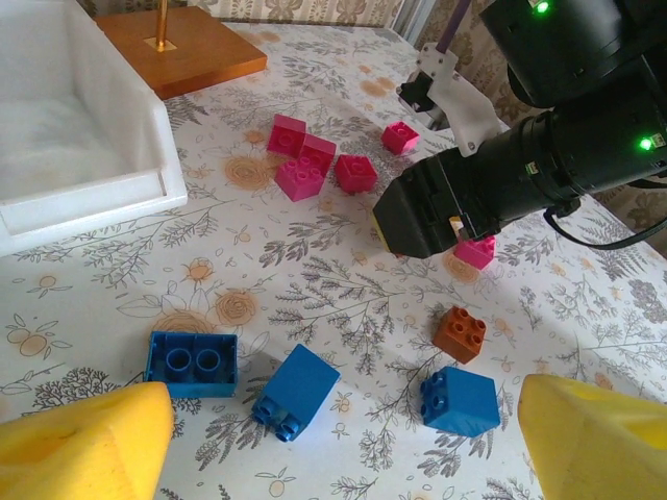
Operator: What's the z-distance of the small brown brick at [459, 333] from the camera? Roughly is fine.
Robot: Close to 31 cm.
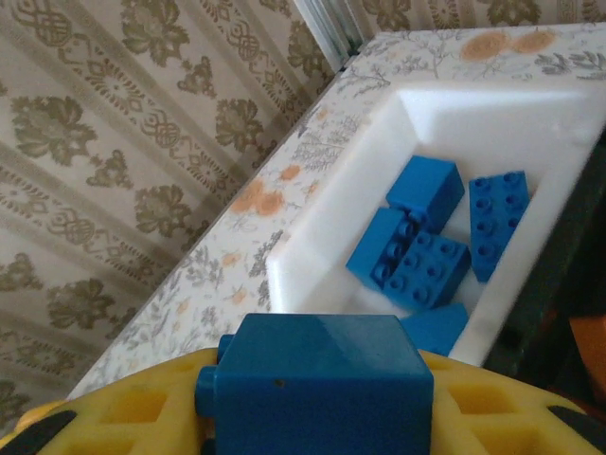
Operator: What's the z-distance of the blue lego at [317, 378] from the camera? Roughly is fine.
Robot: Close to 6 cm.
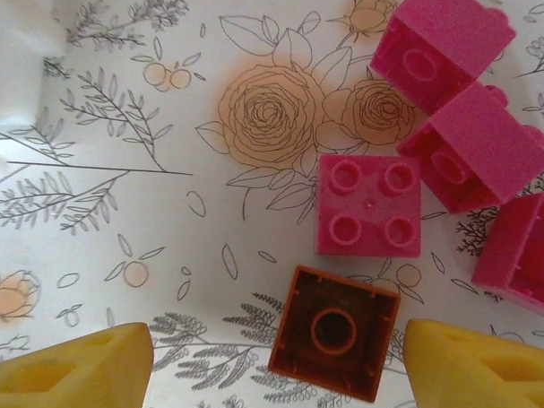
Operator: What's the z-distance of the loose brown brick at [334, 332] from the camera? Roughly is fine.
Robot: Close to 11 cm.
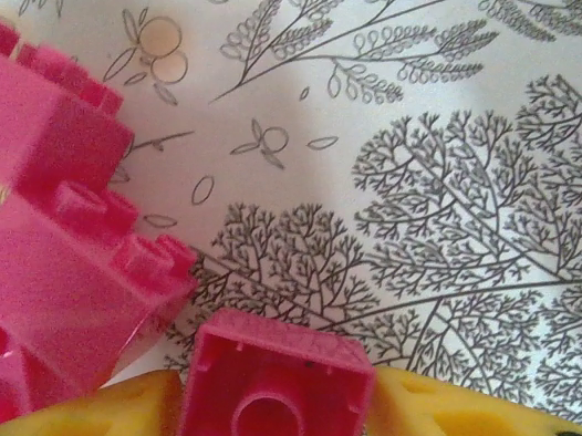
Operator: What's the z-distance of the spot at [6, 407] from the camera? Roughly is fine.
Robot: Close to 8 cm.
